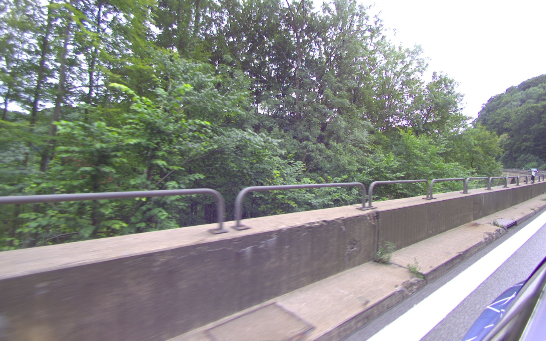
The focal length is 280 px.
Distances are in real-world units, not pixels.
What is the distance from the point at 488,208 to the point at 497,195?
992 mm

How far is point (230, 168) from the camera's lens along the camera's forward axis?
1129 cm

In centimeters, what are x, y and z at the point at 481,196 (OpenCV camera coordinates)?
(585, 77, 778)

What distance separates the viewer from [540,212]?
9.85 m

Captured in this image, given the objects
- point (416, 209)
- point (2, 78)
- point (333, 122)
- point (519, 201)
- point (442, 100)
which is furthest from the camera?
point (442, 100)

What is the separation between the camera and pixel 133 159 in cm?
731

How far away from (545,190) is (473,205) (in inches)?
563

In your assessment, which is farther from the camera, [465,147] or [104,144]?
[465,147]

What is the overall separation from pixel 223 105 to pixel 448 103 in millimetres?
25563

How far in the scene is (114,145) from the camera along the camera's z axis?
21.5 ft

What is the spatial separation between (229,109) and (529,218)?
10908mm

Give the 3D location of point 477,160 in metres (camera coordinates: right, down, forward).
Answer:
(26.71, -0.88, 36.17)

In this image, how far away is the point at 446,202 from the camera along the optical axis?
241 inches

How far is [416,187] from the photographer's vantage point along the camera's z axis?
23.7m

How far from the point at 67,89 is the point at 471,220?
1459cm

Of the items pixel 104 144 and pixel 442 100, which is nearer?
pixel 104 144

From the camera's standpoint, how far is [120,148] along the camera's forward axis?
6.91 meters

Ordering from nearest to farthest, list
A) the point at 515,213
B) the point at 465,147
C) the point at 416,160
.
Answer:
the point at 515,213 → the point at 416,160 → the point at 465,147

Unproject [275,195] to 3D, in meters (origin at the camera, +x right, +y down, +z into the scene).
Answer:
(0.24, 0.98, 10.10)

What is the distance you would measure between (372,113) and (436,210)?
998 inches

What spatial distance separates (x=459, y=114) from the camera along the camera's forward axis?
30402 millimetres

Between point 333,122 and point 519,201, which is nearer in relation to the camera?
point 519,201

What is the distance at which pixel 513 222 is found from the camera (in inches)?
293
